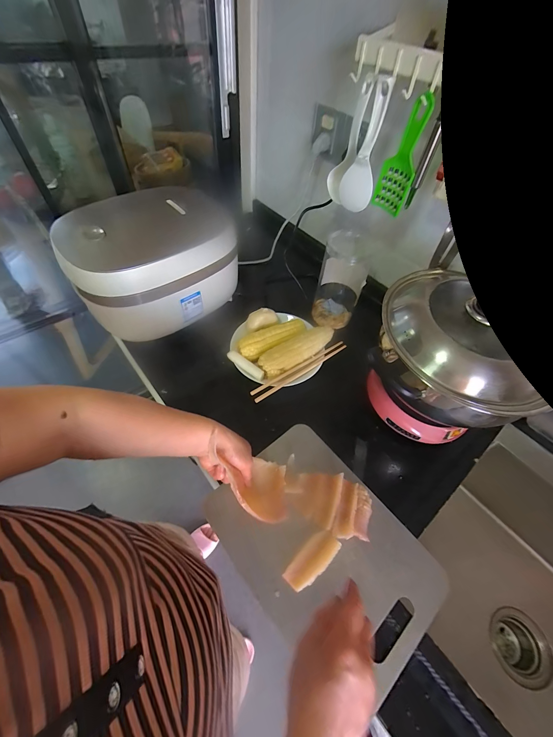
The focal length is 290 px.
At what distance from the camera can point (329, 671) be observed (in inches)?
9.51

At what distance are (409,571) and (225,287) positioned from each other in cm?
60.6

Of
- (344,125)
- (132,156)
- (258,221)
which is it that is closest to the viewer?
(344,125)

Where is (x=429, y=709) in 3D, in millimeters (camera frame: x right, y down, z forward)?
(185, 413, 349)

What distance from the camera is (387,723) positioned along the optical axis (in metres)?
0.340

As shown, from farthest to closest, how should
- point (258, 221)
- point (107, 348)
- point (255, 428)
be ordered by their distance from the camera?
point (107, 348), point (258, 221), point (255, 428)

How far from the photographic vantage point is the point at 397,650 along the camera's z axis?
37.7cm

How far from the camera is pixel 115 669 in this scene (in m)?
0.181

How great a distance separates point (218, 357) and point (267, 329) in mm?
121

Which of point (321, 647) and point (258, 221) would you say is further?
point (258, 221)

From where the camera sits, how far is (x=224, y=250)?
559 mm

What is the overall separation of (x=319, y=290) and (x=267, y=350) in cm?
22.8

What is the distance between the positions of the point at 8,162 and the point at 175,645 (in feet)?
5.624

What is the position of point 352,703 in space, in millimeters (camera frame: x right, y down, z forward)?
(61, 270, 233)

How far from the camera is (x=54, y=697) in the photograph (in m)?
0.149

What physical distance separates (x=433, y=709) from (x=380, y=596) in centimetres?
11.5

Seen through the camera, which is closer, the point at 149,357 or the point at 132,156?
the point at 149,357

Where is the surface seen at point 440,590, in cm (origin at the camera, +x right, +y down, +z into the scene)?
(22.7, 30.7, 40.0)

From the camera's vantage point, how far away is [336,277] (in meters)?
0.666

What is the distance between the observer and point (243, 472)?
1.406ft

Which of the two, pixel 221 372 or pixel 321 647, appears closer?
pixel 321 647

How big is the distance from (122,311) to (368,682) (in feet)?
1.913

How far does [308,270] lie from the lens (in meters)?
0.788
